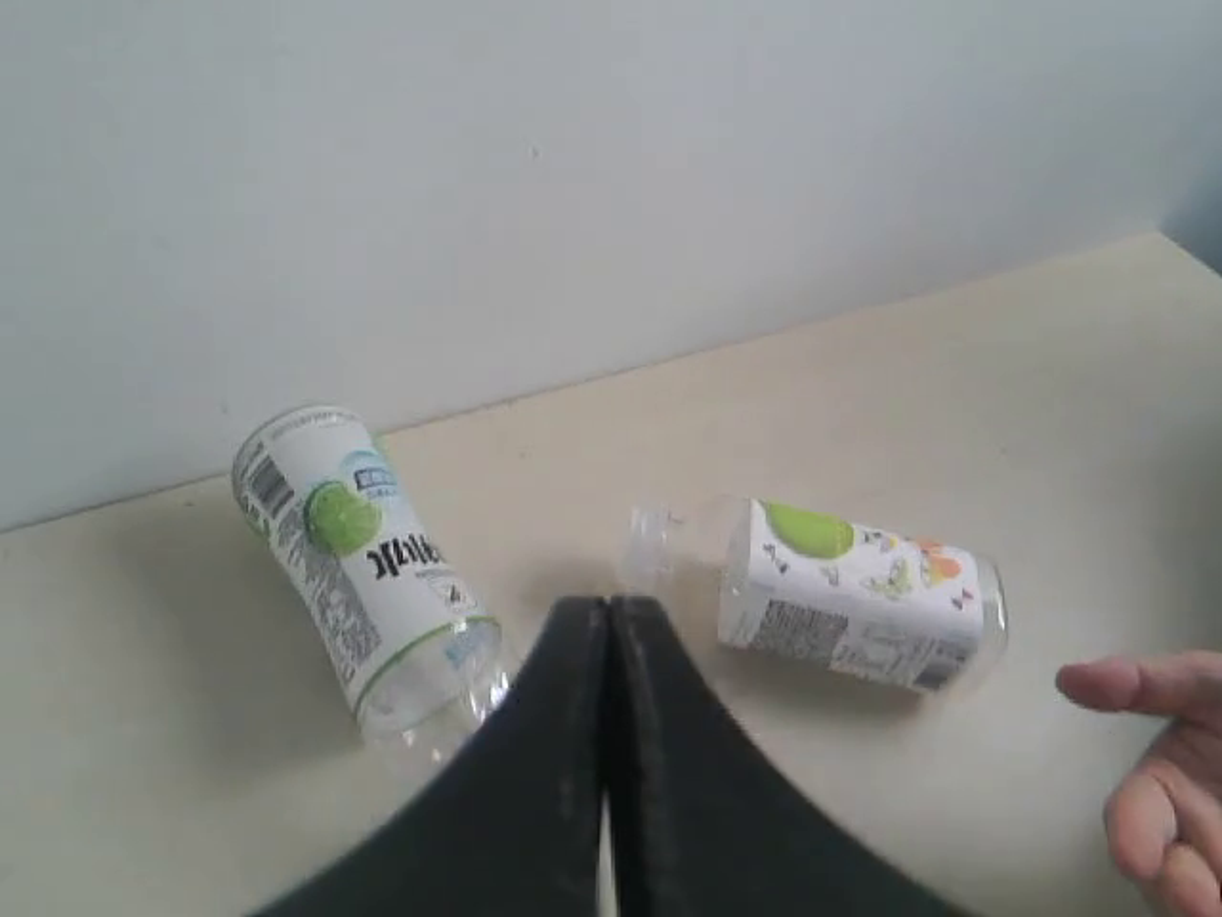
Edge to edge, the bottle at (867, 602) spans 2.7 inches.
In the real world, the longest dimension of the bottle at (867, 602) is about 7.2 inches.
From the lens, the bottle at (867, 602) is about 16.9 inches away.
